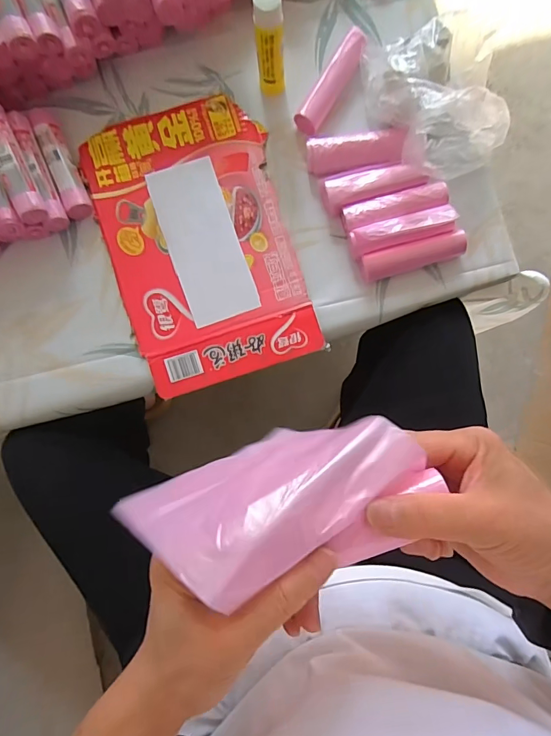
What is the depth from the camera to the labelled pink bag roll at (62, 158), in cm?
47.3
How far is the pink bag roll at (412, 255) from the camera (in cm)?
48.2
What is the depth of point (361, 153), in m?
0.47
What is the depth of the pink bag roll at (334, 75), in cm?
48.8
